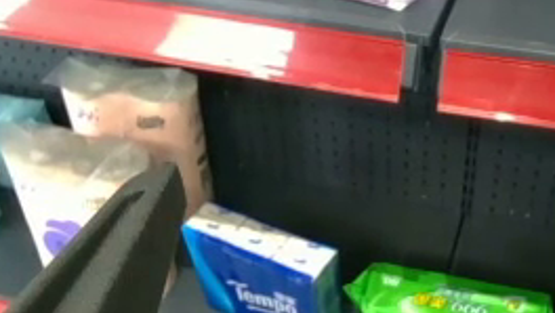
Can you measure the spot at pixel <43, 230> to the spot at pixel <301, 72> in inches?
15.3
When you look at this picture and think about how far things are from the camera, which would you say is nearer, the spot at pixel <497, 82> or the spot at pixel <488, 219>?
spot at pixel <497, 82>
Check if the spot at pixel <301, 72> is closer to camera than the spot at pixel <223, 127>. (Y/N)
Y
